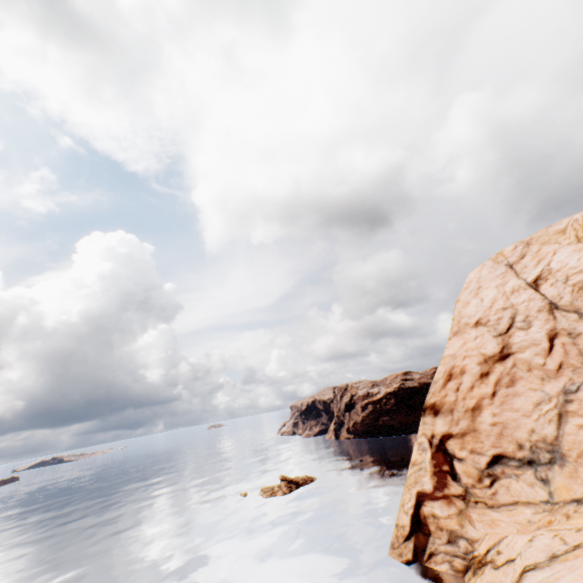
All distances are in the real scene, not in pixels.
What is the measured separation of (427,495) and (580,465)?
40.0 ft

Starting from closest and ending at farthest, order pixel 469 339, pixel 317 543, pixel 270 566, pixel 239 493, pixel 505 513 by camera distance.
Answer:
pixel 505 513 → pixel 270 566 → pixel 317 543 → pixel 469 339 → pixel 239 493

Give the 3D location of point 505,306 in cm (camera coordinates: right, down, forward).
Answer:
(2437, 170, 3722)

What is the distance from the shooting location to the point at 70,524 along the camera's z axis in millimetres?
57639

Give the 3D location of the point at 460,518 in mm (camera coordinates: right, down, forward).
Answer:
(14334, 19365, 27814)

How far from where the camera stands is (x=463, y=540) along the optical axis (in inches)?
1030

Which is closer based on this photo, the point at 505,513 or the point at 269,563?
the point at 505,513

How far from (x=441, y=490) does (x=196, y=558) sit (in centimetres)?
2700

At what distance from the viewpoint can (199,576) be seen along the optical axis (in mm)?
31165

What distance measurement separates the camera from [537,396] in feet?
101

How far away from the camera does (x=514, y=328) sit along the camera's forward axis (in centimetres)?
3542

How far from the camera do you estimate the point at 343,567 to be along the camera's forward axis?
28.4m

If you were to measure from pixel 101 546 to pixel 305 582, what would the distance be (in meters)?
33.9

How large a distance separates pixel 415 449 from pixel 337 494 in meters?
17.2

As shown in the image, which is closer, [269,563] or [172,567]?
[269,563]

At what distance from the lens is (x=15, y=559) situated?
147 ft

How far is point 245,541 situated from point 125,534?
22528 millimetres

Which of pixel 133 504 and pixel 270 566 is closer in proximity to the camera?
pixel 270 566

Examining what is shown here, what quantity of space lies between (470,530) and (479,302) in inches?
960

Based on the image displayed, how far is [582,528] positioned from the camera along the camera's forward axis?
20518mm

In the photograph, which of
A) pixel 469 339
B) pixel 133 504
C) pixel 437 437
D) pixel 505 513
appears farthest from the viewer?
pixel 133 504

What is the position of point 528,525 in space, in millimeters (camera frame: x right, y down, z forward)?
(18950, 18785, 26307)

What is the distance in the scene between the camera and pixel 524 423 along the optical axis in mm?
30938
